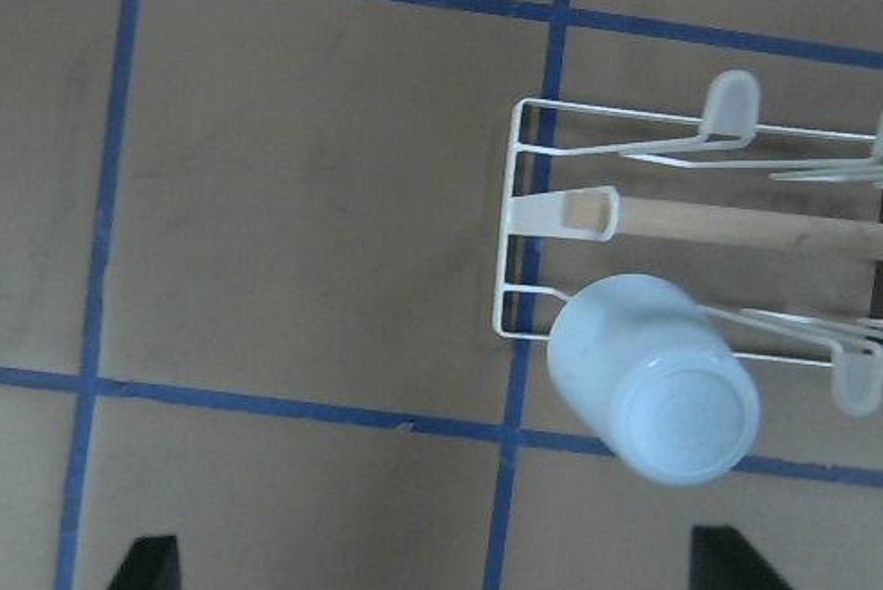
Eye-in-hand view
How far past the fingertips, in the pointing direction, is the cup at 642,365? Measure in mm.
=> 162 mm.
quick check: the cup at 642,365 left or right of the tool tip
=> Right.
